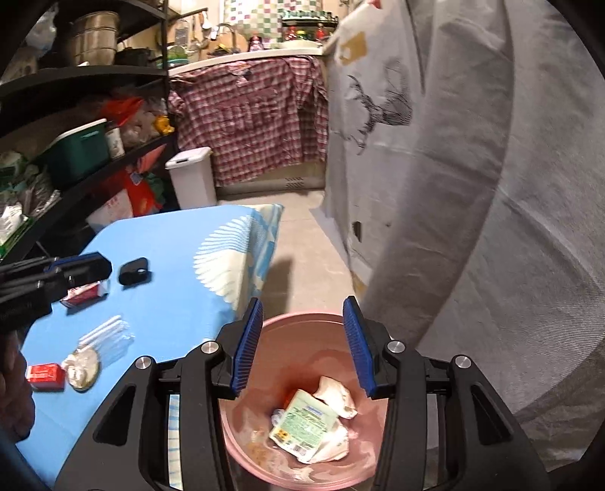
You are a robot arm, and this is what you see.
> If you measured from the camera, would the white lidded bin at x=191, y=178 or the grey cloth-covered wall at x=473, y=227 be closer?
The grey cloth-covered wall.
